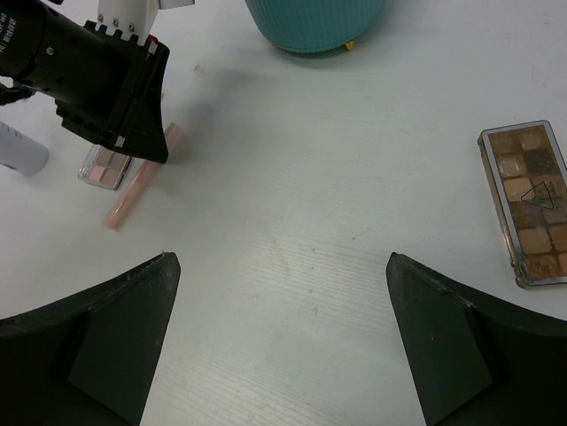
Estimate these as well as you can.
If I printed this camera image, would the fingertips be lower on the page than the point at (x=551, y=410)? no
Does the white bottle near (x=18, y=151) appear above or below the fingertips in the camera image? above
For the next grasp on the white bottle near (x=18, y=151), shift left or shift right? left
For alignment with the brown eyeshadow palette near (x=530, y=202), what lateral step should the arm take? 7.5 inches to the right
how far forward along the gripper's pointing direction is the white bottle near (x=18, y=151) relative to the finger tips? 8.9 inches
